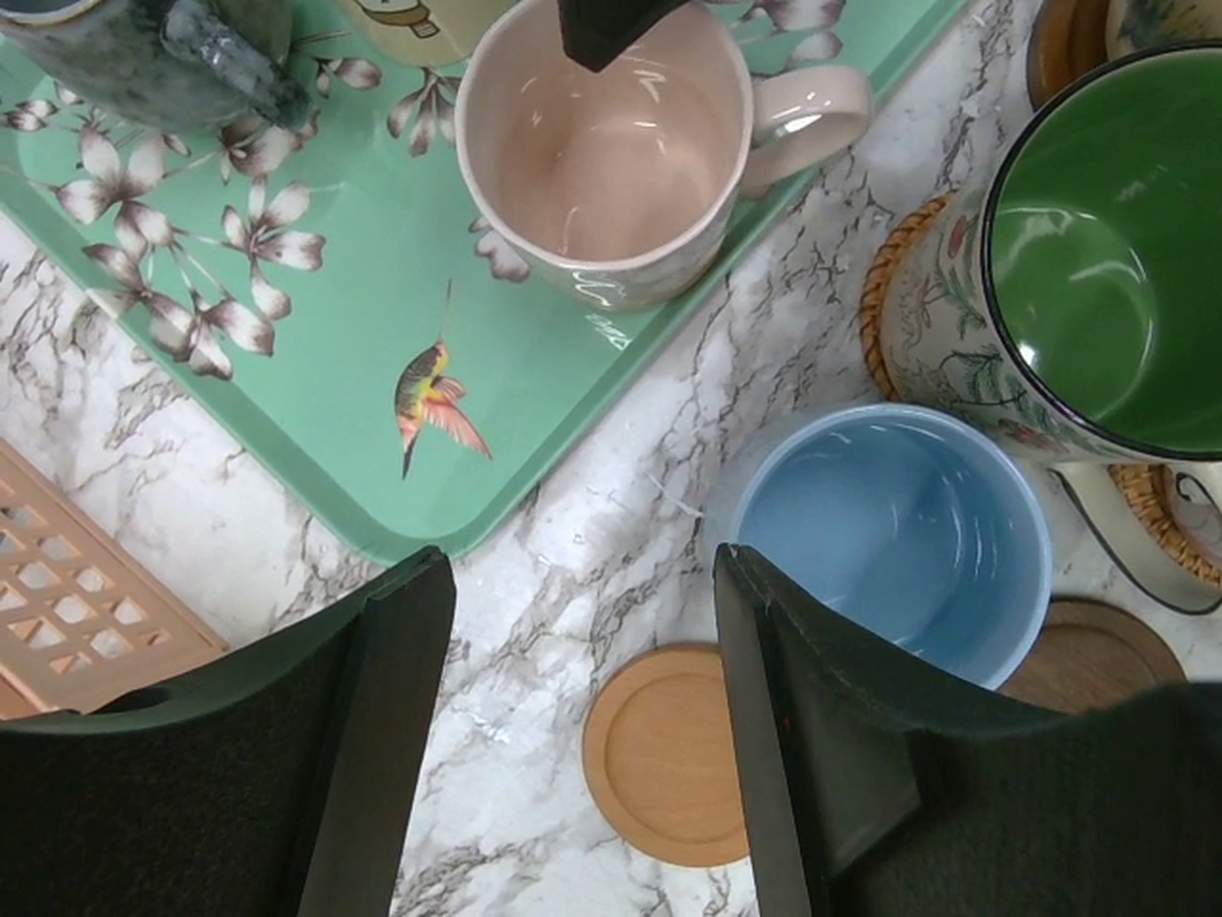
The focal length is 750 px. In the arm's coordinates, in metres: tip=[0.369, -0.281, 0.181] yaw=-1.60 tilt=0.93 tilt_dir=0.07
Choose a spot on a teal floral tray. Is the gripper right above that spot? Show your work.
Teal floral tray: at (277, 262)
Where the gripper would land: (649, 530)
Error right in the image ≈ -0.160 m
Error up in the image ≈ 0.116 m
Image right, in the arm's axes = (cos(yaw), sin(yaw)) = (cos(-1.60), sin(-1.60)) = (-0.029, -1.000)
Image up, in the arm's axes = (-sin(yaw), cos(yaw)) = (1.000, -0.029)
Move = error right * image right + error up * image up = -0.160 * (-0.029, -1.000) + 0.116 * (1.000, -0.029) = (0.121, 0.157) m
New position = tip + move = (0.369, -0.281) + (0.121, 0.157) = (0.490, -0.124) m
Length of the move = sqrt(0.121^2 + 0.157^2) = 0.198 m
Lined up (within 0.02 m)? 0.198 >= 0.02, so no
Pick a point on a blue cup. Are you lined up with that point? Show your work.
Blue cup: at (888, 507)
Where the gripper would land: (649, 530)
Error right in the image ≈ 0.095 m
Error up in the image ≈ 0.010 m
Image right, in the arm's axes = (cos(yaw), sin(yaw)) = (cos(-1.60), sin(-1.60)) = (-0.029, -1.000)
Image up, in the arm's axes = (-sin(yaw), cos(yaw)) = (1.000, -0.029)
Move = error right * image right + error up * image up = 0.095 * (-0.029, -1.000) + 0.010 * (1.000, -0.029) = (0.007, -0.095) m
New position = tip + move = (0.369, -0.281) + (0.007, -0.095) = (0.376, -0.376) m
Length of the move = sqrt(0.007^2 + (-0.095)^2) = 0.095 m
Lined up (within 0.02 m)? 0.095 >= 0.02, so no
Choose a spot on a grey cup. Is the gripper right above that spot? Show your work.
Grey cup: at (172, 65)
Where the gripper would land: (649, 530)
Error right in the image ≈ -0.163 m
Error up in the image ≈ 0.167 m
Image right, in the arm's axes = (cos(yaw), sin(yaw)) = (cos(-1.60), sin(-1.60)) = (-0.029, -1.000)
Image up, in the arm's axes = (-sin(yaw), cos(yaw)) = (1.000, -0.029)
Move = error right * image right + error up * image up = -0.163 * (-0.029, -1.000) + 0.167 * (1.000, -0.029) = (0.172, 0.158) m
New position = tip + move = (0.369, -0.281) + (0.172, 0.158) = (0.541, -0.123) m
Length of the move = sqrt(0.172^2 + 0.158^2) = 0.234 m
Lined up (within 0.02 m)? 0.234 >= 0.02, so no
